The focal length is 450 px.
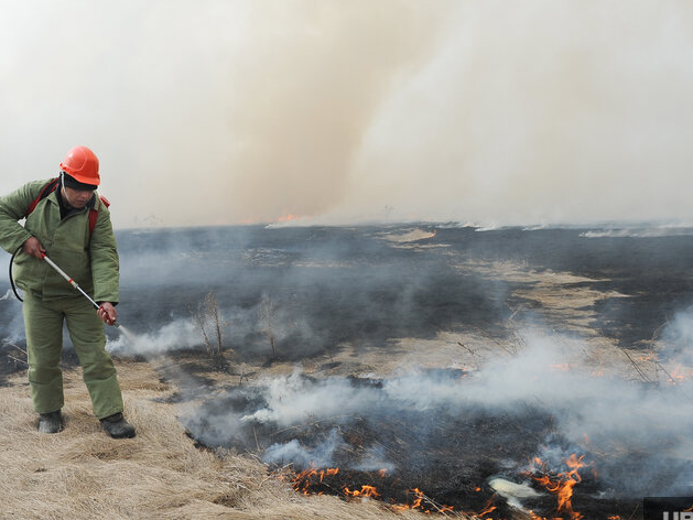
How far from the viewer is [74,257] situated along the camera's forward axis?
425cm

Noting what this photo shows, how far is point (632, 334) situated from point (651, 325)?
1.03 meters

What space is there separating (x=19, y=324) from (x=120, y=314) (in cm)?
228

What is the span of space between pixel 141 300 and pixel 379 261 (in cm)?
1254

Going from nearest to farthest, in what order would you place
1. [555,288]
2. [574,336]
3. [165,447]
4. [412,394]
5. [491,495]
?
[491,495] < [165,447] < [412,394] < [574,336] < [555,288]

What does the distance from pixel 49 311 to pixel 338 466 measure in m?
3.08

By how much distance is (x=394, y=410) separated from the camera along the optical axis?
5.29m

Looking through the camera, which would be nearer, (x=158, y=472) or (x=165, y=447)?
(x=158, y=472)

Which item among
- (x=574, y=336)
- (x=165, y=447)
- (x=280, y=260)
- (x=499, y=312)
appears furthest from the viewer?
(x=280, y=260)

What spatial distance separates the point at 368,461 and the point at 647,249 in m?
27.6

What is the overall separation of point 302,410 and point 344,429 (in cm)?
72

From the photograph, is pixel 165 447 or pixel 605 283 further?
pixel 605 283

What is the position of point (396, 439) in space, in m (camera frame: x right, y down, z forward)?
(0.51, 1.83, 4.60)

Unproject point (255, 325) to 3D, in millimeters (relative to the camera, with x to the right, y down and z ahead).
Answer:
(-2099, 1514, 10460)

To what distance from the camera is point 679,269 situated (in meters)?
17.3

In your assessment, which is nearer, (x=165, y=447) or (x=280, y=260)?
(x=165, y=447)

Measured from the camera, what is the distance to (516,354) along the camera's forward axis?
704 centimetres

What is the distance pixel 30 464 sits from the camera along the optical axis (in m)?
3.75

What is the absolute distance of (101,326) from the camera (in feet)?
14.9

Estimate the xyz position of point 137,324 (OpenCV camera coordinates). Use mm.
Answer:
(-5041, 1561, 11007)

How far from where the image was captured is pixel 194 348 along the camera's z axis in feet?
28.0

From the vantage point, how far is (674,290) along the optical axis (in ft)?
42.2

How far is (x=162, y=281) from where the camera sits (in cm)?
1912
